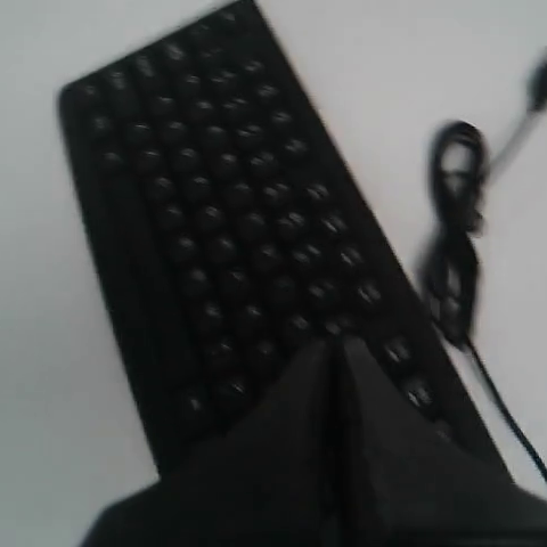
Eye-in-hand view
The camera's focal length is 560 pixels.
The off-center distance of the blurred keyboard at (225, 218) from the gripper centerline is 2in to the left.
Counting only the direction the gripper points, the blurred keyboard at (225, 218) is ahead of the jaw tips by 7in.
